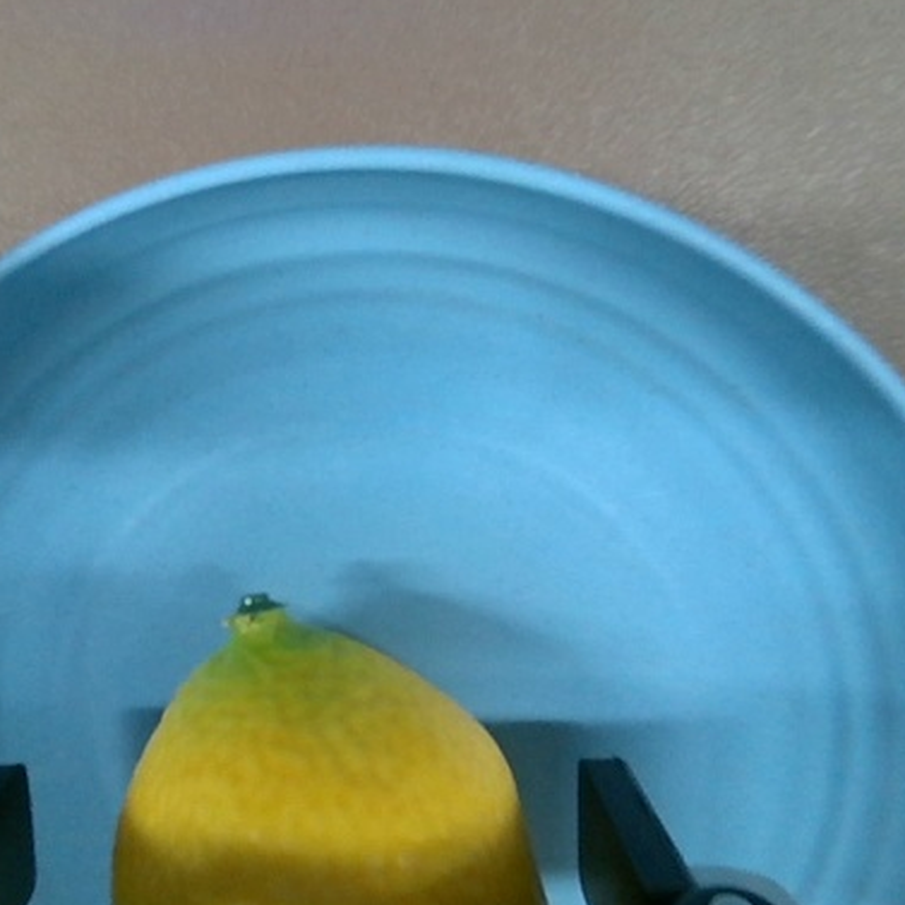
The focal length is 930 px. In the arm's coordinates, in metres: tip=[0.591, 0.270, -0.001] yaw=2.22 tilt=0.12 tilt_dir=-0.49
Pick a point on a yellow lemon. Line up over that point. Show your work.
Yellow lemon: pixel (315, 817)
Where the gripper would land: (312, 756)
Error right in the picture ≈ 0.009 m
Error up in the picture ≈ 0.021 m, ignoring height (the point only appears below the landing spot because of the viewpoint)
Picture right, in the arm's axes = (cos(yaw), sin(yaw)) = (cos(2.22), sin(2.22)) = (-0.605, 0.797)
Picture up, in the arm's axes = (-sin(yaw), cos(yaw)) = (-0.797, -0.605)
Move = error right * picture right + error up * picture up = 0.009 * (-0.605, 0.797) + 0.021 * (-0.797, -0.605) = (-0.022, -0.006) m
New position = tip + move = (0.591, 0.270) + (-0.022, -0.006) = (0.569, 0.264) m
Distance to move = sqrt((-0.022)^2 + (-0.006)^2) = 0.023 m
Lined up before moving (within 0.02 m)? 0.023 >= 0.02, so no
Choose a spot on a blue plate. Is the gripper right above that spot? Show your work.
Blue plate: pixel (555, 457)
Where the gripper would land: (312, 756)
Error right in the picture ≈ 0.042 m
Error up in the picture ≈ 0.057 m
Picture right, in the arm's axes = (cos(yaw), sin(yaw)) = (cos(2.22), sin(2.22)) = (-0.605, 0.797)
Picture up, in the arm's axes = (-sin(yaw), cos(yaw)) = (-0.797, -0.605)
Move = error right * picture right + error up * picture up = 0.042 * (-0.605, 0.797) + 0.057 * (-0.797, -0.605) = (-0.071, -0.001) m
New position = tip + move = (0.591, 0.270) + (-0.071, -0.001) = (0.520, 0.269) m
Distance to move = sqrt((-0.071)^2 + (-0.001)^2) = 0.071 m
Lined up (within 0.02 m)? 0.071 >= 0.02, so no
